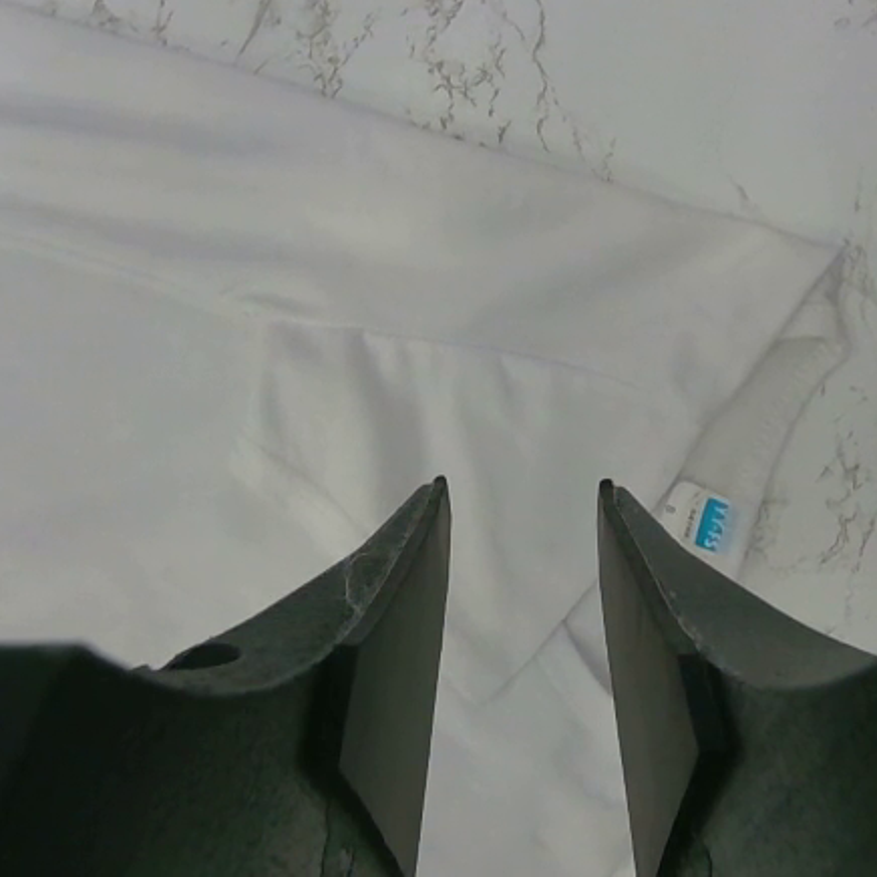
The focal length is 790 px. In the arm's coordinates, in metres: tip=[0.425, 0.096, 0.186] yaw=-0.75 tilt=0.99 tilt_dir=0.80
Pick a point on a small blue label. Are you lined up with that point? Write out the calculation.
Small blue label: pixel (711, 525)
Where the gripper would land if it went straight down: (512, 501)
Gap right in the image ≈ 0.080 m
Gap up in the image ≈ -0.011 m
Image right, in the arm's axes = (cos(yaw), sin(yaw)) = (cos(-0.75), sin(-0.75)) = (0.732, -0.682)
Image up, in the arm's axes = (-sin(yaw), cos(yaw)) = (0.682, 0.732)
Move = gap right × image right + gap up × image up = 0.080 × (0.732, -0.682) + (-0.011) × (0.682, 0.732) = (0.051, -0.063) m
Target = tip + move = (0.425, 0.096) + (0.051, -0.063) = (0.476, 0.033) m
Length of the move = √(0.051² + (-0.063)²) = 0.081 m
Lined up (within 0.02 m)? 0.081 ≥ 0.02, so no
